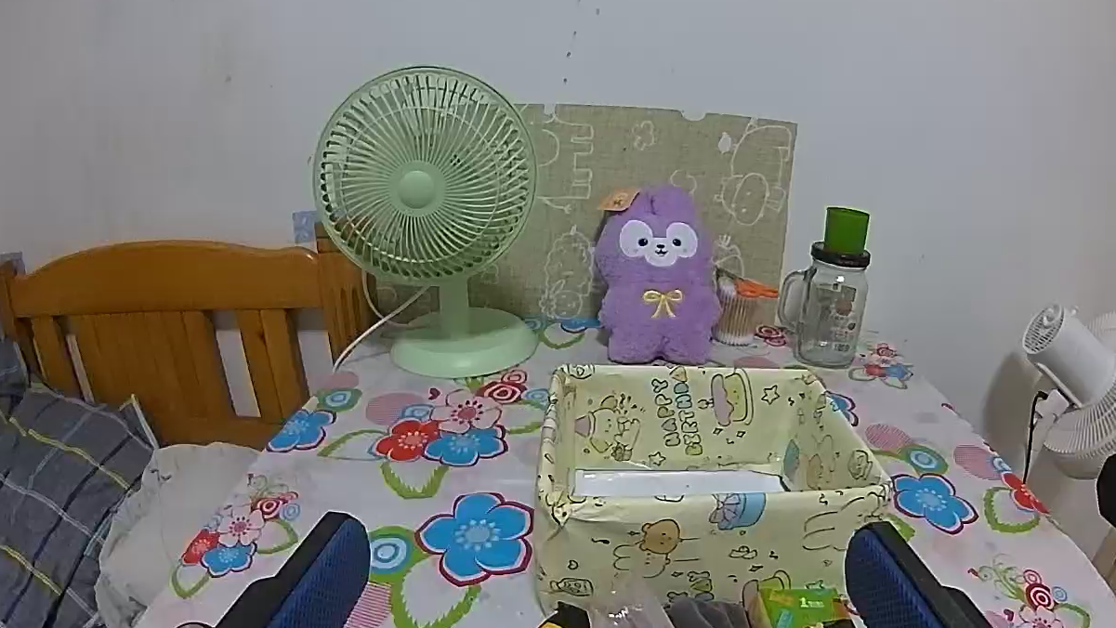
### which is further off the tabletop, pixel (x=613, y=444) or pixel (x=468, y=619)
Pixel (x=613, y=444).

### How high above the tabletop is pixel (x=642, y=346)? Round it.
Around 2 centimetres.

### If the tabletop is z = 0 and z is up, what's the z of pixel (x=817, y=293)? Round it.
Around 9 centimetres.

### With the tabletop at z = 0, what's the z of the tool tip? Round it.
Around 19 centimetres.

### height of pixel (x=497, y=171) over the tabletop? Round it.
Around 22 centimetres.

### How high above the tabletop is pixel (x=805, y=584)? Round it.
Around 3 centimetres.

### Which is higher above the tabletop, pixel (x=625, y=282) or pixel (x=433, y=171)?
Pixel (x=433, y=171).

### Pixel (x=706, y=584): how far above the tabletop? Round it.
Around 4 centimetres.

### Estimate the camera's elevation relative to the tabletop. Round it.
Around 28 centimetres.

